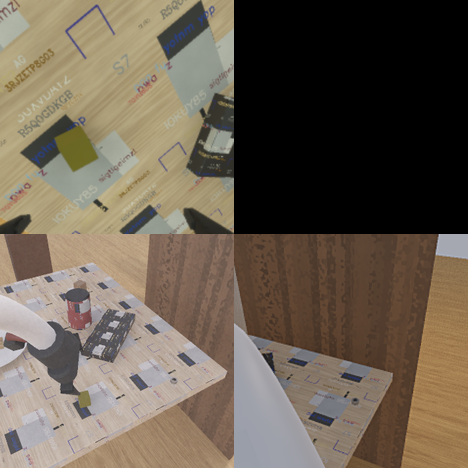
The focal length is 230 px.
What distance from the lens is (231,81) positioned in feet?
0.888

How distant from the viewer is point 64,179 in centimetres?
23.2

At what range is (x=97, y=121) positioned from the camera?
0.745ft

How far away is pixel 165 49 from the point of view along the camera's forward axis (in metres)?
0.231

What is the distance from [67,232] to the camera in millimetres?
251

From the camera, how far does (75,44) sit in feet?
0.665

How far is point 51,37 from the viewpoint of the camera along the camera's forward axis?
0.196m

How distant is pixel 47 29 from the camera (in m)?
0.193

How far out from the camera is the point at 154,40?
0.225 metres
